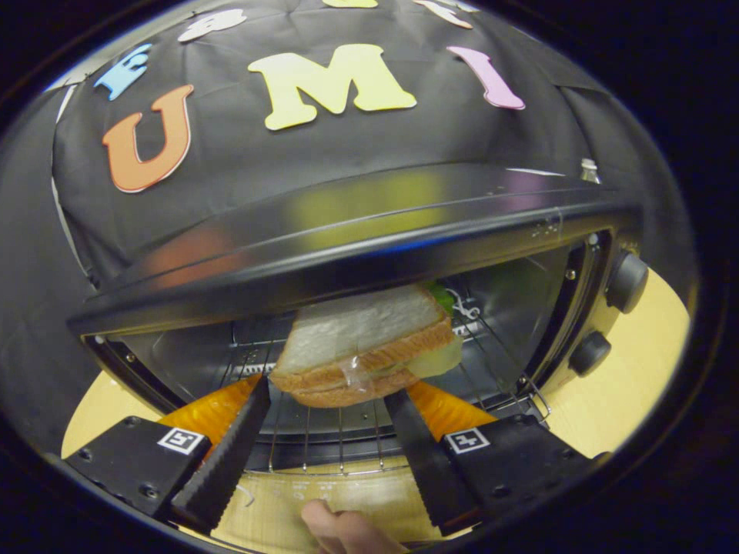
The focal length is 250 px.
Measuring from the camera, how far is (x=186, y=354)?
0.132 metres

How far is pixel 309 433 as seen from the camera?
0.154 m

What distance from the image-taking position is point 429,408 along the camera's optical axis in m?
0.102

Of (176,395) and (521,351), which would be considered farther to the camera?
(521,351)

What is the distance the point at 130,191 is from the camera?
365 millimetres

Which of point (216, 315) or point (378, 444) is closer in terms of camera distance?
point (216, 315)

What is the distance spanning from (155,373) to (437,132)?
62.6 cm

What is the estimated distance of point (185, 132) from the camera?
35.9 centimetres

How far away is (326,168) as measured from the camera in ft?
1.464

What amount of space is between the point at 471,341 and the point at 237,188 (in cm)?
49.7

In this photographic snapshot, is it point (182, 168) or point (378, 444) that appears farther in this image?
point (182, 168)

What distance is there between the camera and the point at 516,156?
1.666ft

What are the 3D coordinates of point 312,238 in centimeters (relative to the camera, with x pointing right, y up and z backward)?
(-1.6, 1.3, -7.0)

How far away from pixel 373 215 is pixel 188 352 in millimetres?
160

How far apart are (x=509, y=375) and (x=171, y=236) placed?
645mm

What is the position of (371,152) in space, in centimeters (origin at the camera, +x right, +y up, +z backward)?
(1.4, 28.6, -45.1)

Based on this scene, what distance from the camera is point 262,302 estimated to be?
6.1 centimetres

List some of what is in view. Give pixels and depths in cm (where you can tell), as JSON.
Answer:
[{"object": "wire rack", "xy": [323, 435]}, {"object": "oven", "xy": [323, 231], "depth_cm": 7.5}]
